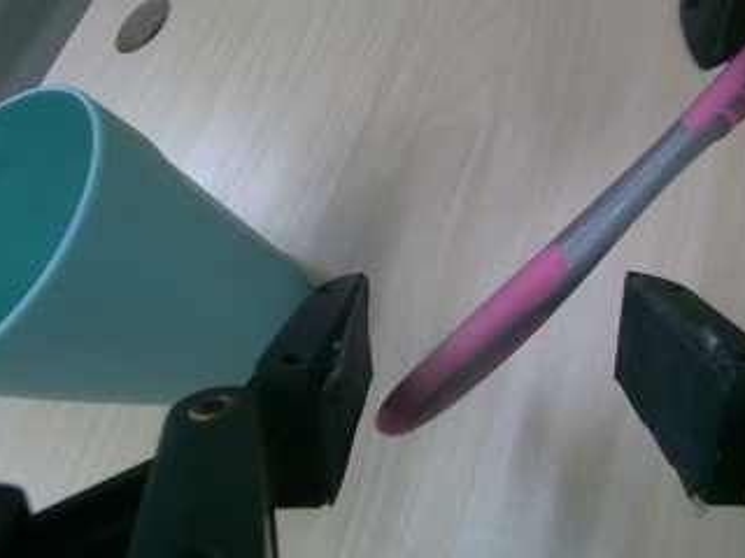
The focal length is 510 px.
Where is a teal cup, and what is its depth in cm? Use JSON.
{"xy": [126, 296], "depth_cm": 12.8}
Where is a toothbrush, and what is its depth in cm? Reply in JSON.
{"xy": [518, 308], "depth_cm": 9.2}
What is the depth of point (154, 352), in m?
0.14
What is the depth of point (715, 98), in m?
0.09
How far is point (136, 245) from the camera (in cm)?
12.8
